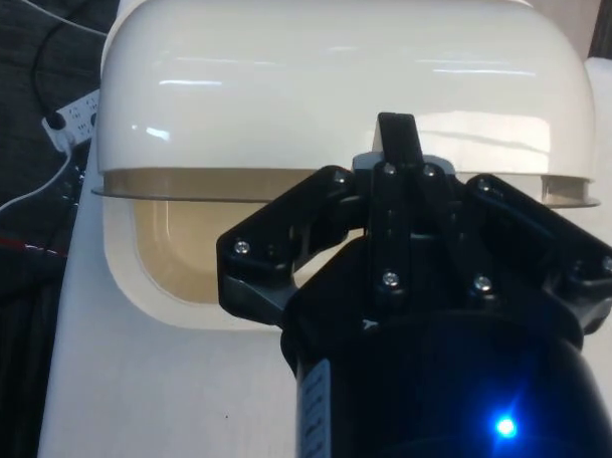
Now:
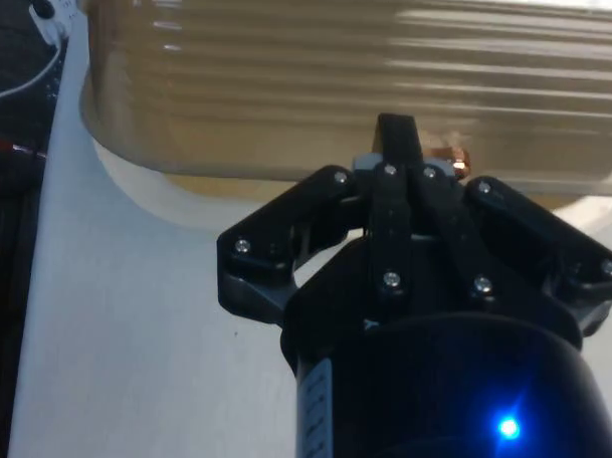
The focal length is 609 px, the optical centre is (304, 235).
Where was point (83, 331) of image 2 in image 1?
[95, 417]
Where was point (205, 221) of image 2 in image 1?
[196, 320]
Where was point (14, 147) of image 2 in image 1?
[26, 245]
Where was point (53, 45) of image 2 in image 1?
[64, 152]
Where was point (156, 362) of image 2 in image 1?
[158, 442]
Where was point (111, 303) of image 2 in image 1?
[118, 391]
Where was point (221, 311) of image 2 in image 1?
[215, 394]
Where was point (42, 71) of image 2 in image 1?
[55, 176]
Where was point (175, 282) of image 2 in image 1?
[174, 370]
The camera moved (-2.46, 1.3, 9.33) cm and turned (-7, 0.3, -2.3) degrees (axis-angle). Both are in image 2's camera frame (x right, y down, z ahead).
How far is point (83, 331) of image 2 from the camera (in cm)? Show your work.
Match in image 1: (95, 417)
Lens distortion: small
Without the rotation = (95, 417) rotated by (7, -0.3, 2.3) degrees = (92, 330)
Parallax in x = 92 - 83 = 9 px, too small to triangulate
Estimated depth ≈ 54.5 cm
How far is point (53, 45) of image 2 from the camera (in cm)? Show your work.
Match in image 1: (64, 152)
Lens distortion: small
Without the rotation = (64, 152) rotated by (7, -0.3, 2.3) degrees = (59, 64)
Parallax in y = 64 - 45 = 19 px
Pixels from centre = 64 - 235 = -171 px
Depth = (focal length * move down - pixels from centre * move ahead) / parallax = (609 * 1.3 - (-171) * 9.33) / 19 = (791.7 - (-1595.43)) / 19 = 2387.13 / 19 = 125.6 cm
